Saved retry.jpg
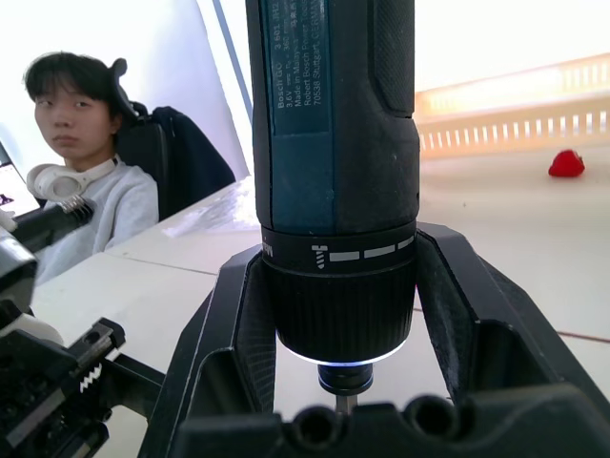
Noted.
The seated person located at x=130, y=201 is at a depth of 857 mm.
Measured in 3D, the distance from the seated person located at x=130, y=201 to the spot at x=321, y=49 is 890 mm.
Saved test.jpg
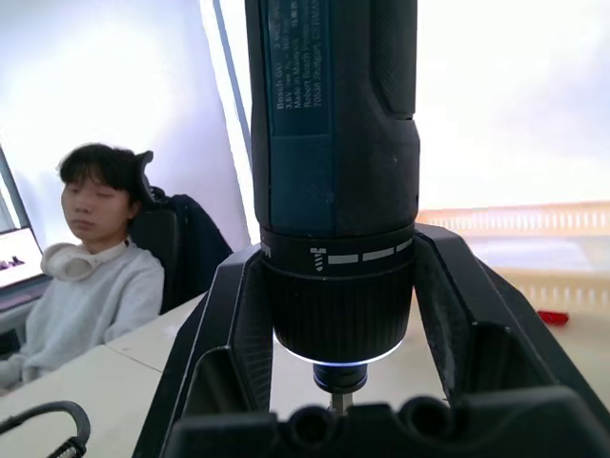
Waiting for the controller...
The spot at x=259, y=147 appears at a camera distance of 75 mm.
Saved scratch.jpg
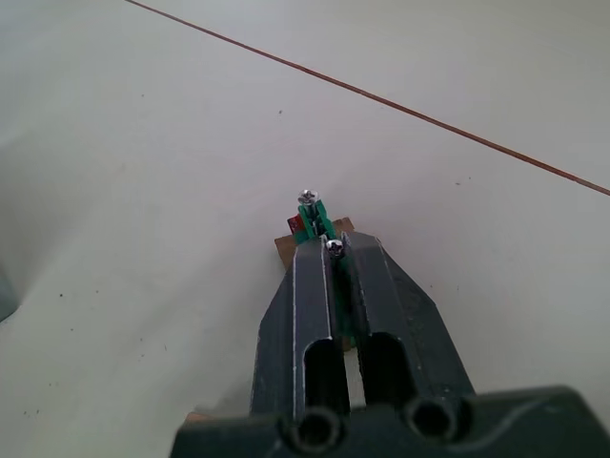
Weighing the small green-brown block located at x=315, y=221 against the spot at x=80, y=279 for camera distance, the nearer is the small green-brown block located at x=315, y=221.
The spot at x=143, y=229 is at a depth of 153 mm.
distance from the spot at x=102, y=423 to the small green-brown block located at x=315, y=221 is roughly 90 mm
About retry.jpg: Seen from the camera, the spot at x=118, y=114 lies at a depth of 948 mm.
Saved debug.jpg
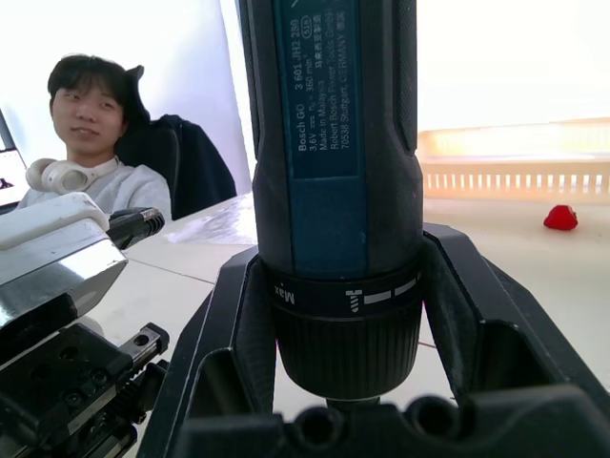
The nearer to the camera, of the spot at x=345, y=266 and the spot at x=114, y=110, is the spot at x=345, y=266.
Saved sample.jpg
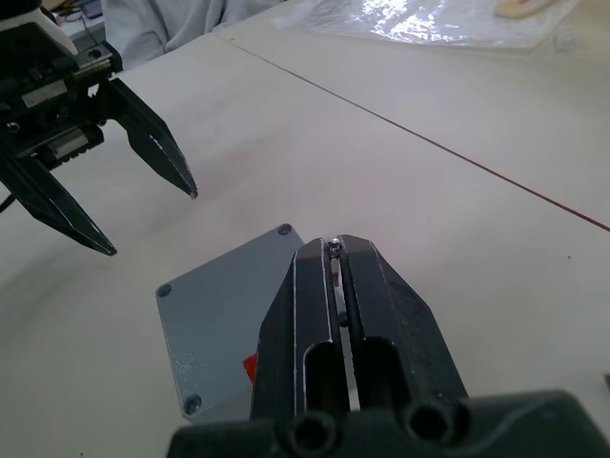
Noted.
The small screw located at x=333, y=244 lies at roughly 92 mm from the camera.
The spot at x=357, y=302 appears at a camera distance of 69 mm.
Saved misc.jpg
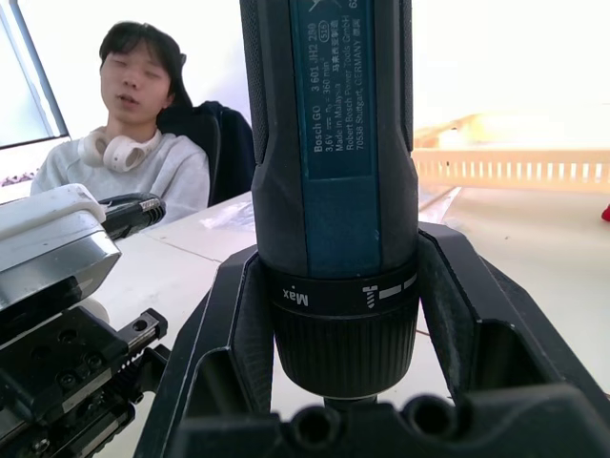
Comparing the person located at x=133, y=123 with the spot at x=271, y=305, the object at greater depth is the person located at x=133, y=123.
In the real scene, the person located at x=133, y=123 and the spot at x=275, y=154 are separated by 903 mm, point to point.
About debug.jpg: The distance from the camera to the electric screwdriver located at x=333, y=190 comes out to 70 mm.
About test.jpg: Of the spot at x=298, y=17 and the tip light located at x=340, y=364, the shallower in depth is the spot at x=298, y=17.
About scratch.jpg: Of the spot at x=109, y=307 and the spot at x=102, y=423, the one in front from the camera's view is the spot at x=102, y=423.
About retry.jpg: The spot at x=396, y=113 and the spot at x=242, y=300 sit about 47 mm from each other.
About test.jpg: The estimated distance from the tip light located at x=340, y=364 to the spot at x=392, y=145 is 50 mm.
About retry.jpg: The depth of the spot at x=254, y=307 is 76 mm.
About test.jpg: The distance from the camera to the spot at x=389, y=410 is 53 mm.
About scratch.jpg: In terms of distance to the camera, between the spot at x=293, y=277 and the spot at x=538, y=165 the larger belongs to the spot at x=538, y=165.
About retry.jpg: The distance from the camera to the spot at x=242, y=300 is 71 mm.
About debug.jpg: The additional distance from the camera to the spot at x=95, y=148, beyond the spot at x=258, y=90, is 820 mm.
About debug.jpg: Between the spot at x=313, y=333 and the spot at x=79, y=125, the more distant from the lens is the spot at x=79, y=125.
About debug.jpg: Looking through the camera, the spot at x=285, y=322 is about 83 mm away.
